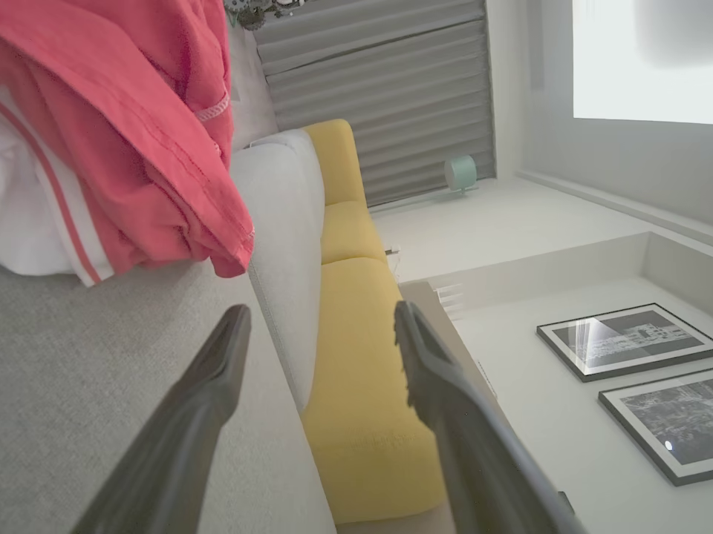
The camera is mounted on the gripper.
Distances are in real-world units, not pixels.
Q: What is the distance between the point at <607, 509> and the point at <622, 487>, measured point to point? Reply in plain English.
A: Roughly 0.10 metres in a straight line.
Q: From the camera, how far is the point at <607, 136>? Reply in plain English.
A: It's about 2.71 metres away.
Q: Using depth, how far is the point at <611, 68> from the point at <530, 228>? Reply in plain English.
A: Looks like 1.26 metres.
Q: What distance separates the point at <530, 228> from the camera? Reply in plain English.
A: Estimated at 2.55 metres.
Q: In this picture, how far from the camera is the point at <295, 148>? Reply in plain English.
A: Somewhere near 1.71 metres.
